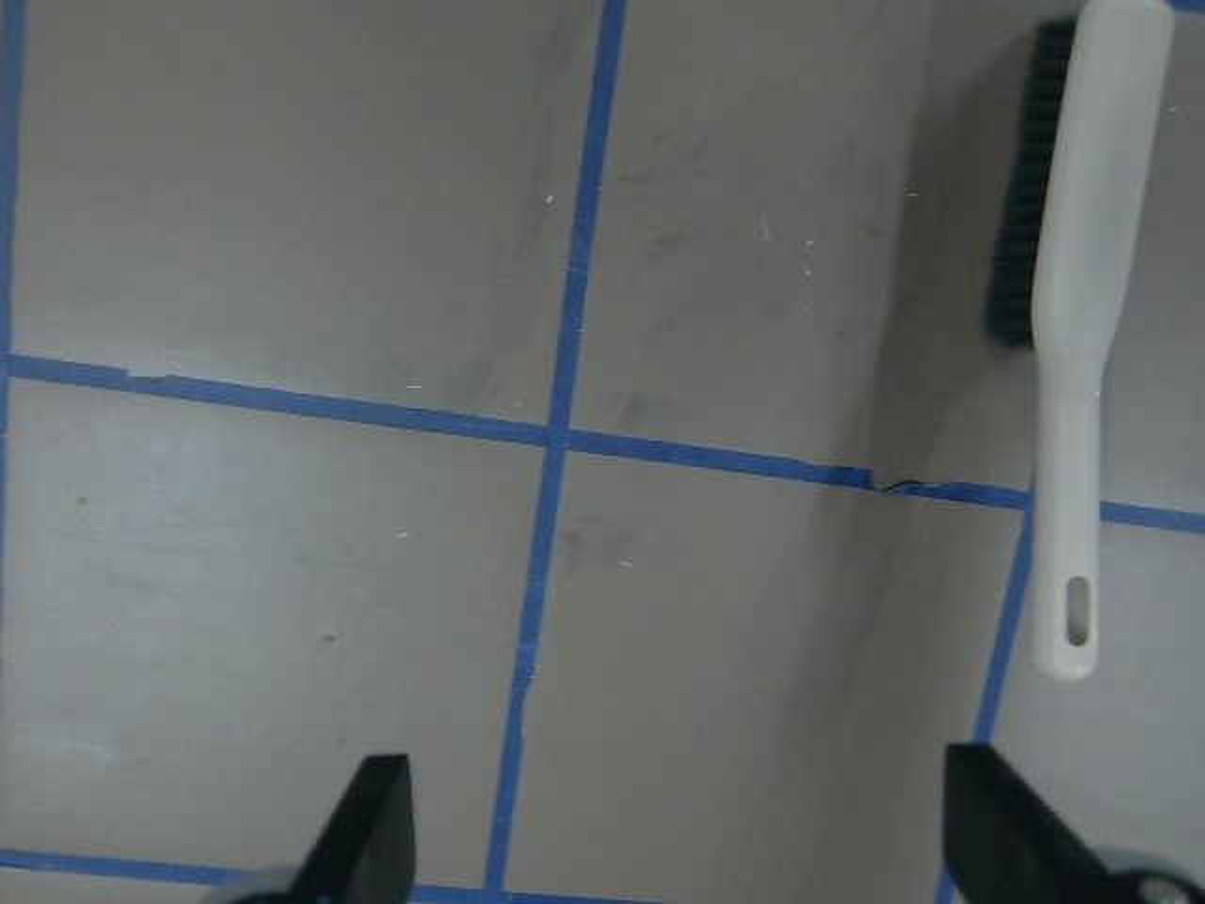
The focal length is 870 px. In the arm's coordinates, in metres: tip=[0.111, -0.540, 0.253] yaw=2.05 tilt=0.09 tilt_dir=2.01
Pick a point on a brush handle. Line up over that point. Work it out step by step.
Brush handle: at (1123, 36)
Spot straight below the gripper: (589, 521)
Offset right in the picture ≈ 0.210 m
Offset up in the picture ≈ 0.198 m
Picture right, in the arm's axes = (cos(yaw), sin(yaw)) = (cos(2.05), sin(2.05)) = (-0.461, 0.887)
Picture up, in the arm's axes = (-sin(yaw), cos(yaw)) = (-0.887, -0.461)
Move = offset right · picture right + offset up · picture up = 0.210 · (-0.461, 0.887) + 0.198 · (-0.887, -0.461) = (-0.272, 0.095) m
Goal = tip + move = (0.111, -0.540) + (-0.272, 0.095) = (-0.161, -0.445) m
Length of the move = √((-0.272)² + 0.095²) = 0.288 m
Lined up already (within 0.02 m)? 0.288 ≥ 0.02, so no
